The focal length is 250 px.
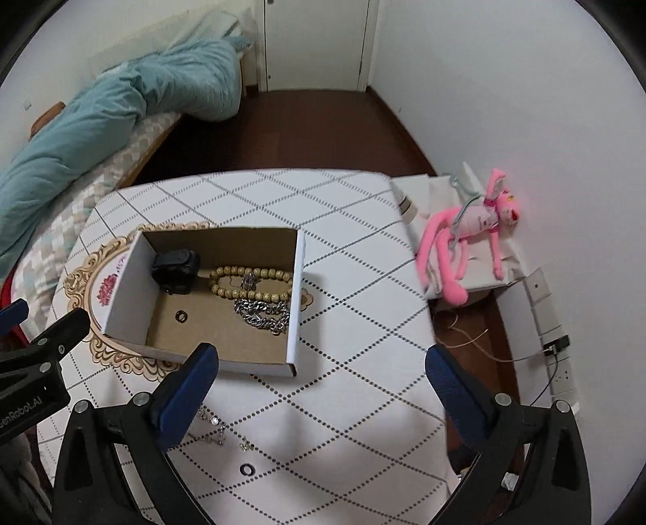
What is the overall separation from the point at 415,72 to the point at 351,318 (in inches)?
55.73

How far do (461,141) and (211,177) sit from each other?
0.893 meters

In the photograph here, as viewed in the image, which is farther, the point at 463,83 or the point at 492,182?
the point at 463,83

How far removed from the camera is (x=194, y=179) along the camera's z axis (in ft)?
1.180

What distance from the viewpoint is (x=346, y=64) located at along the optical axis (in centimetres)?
150.3

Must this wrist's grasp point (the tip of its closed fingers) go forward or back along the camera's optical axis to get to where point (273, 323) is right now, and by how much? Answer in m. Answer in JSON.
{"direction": "forward", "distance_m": 0.113}

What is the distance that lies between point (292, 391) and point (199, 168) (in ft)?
3.990

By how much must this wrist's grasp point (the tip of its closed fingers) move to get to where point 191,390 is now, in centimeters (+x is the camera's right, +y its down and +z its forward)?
(-4.9, 0.6, -5.4)

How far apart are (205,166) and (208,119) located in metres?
0.259

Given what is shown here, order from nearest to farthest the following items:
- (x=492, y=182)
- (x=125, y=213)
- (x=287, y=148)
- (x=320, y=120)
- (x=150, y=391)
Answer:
(x=150, y=391)
(x=125, y=213)
(x=492, y=182)
(x=287, y=148)
(x=320, y=120)

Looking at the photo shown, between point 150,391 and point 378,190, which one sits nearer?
point 150,391

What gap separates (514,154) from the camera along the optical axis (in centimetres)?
50.0

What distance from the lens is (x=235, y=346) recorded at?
0.756ft

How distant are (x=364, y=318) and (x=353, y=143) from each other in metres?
1.233

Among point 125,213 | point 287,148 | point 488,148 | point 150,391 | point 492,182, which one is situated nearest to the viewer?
point 150,391

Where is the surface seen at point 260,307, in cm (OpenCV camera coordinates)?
(-6.2, 3.3, 25.0)

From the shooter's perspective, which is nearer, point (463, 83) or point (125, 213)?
point (125, 213)

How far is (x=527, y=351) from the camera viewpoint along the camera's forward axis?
0.517 meters

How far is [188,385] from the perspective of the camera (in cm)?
7.4

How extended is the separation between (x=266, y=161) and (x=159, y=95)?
0.656 meters

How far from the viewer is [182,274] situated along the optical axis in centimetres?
22.8

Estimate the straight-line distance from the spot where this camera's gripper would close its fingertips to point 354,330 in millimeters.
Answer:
125

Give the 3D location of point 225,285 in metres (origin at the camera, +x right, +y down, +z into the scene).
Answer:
(-0.106, 0.012, 0.264)

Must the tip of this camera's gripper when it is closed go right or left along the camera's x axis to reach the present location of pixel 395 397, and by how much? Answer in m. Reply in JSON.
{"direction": "right", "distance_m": 0.071}

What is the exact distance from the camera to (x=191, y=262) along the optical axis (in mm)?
219

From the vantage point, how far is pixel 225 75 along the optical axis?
0.857 m

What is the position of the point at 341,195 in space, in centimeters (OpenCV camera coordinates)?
(2.9, -11.5, 34.8)
